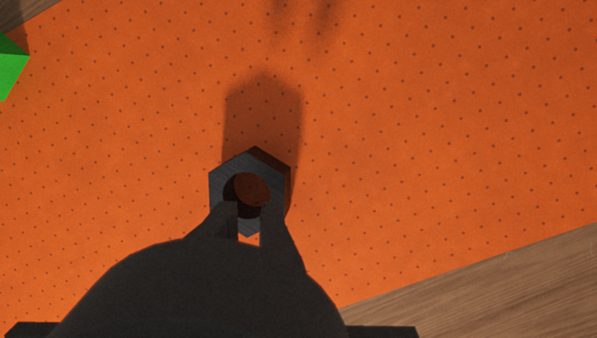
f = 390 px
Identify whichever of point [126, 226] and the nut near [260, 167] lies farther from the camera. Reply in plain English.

When point [126, 226] and the nut near [260, 167] are compared by camera distance, the farther is point [126, 226].

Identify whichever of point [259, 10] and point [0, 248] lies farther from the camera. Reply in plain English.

When point [259, 10] and point [0, 248] are compared by camera distance, the farther is point [0, 248].

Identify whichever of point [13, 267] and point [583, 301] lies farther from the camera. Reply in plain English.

When point [13, 267] and point [583, 301] are compared by camera distance, the farther is point [13, 267].

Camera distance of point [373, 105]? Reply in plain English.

Along the camera's viewing axis, point [373, 105] is 198 mm out.

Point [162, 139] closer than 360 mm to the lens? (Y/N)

Y.

